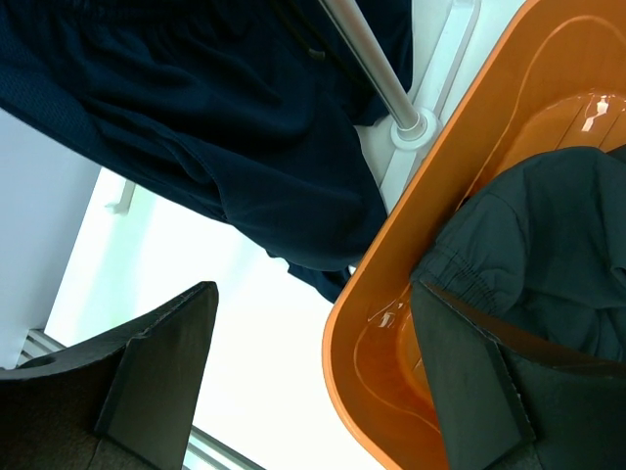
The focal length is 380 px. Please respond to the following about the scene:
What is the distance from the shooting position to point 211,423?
1.690 feet

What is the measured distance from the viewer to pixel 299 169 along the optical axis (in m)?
0.357

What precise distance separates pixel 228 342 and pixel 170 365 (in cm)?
45.0

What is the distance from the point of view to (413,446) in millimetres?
281

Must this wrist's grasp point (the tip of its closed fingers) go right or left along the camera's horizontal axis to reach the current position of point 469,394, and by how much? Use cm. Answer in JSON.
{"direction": "right", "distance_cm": 4.0}

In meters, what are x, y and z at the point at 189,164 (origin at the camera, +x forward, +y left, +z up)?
(0.199, 0.066, 0.039)

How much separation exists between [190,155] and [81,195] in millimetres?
725

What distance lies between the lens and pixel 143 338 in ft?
0.293

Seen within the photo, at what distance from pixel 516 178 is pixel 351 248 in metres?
0.158

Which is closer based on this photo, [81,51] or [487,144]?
[81,51]

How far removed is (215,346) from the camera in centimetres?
54.1

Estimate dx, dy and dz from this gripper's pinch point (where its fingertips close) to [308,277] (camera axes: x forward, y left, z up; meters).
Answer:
(0.339, 0.009, -0.029)

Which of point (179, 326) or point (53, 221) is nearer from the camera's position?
point (179, 326)

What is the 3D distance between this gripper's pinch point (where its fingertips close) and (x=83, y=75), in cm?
14.1

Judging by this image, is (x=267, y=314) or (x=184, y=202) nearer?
(x=184, y=202)

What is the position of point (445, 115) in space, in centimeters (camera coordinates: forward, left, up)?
(46.1, -15.5, 15.0)

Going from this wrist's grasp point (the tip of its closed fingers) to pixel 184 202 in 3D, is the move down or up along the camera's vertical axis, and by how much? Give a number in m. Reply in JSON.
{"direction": "up", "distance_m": 0.042}

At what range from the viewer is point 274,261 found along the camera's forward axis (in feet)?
1.730

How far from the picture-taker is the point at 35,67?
0.509ft

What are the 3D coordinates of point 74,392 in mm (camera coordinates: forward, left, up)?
(63, 40, -25)

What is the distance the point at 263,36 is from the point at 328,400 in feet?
1.272

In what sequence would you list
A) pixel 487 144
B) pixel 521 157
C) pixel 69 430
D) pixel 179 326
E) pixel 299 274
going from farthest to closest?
pixel 299 274, pixel 521 157, pixel 487 144, pixel 179 326, pixel 69 430

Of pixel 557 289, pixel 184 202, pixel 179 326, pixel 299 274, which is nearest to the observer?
pixel 179 326

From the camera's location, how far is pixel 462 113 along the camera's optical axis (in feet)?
0.923

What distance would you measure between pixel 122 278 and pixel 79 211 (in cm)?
23.5

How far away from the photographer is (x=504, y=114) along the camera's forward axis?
343 mm

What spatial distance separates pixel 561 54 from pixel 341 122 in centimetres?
21.1
